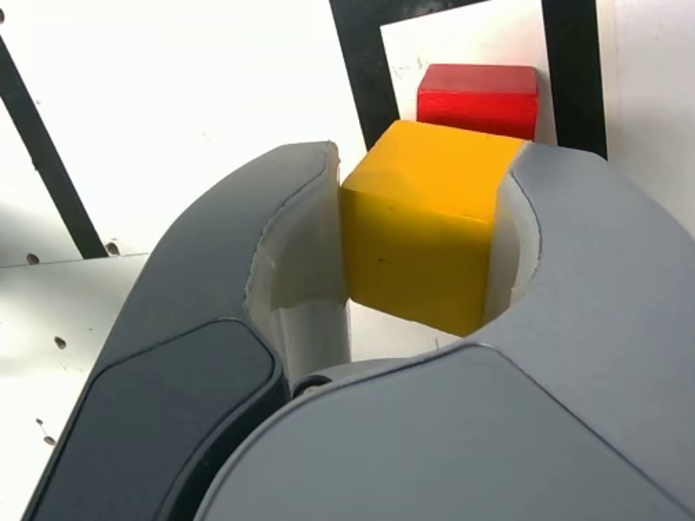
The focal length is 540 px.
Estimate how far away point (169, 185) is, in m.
0.281
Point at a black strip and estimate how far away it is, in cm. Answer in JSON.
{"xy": [26, 119], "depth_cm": 28.8}
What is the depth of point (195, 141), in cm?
26.5
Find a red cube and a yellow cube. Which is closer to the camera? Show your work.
Red cube: pixel (478, 97), depth ≈ 18.1 cm
Yellow cube: pixel (423, 221), depth ≈ 11.4 cm
Comparison: 11.4 < 18.1
Closer: yellow cube
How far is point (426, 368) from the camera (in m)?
0.062
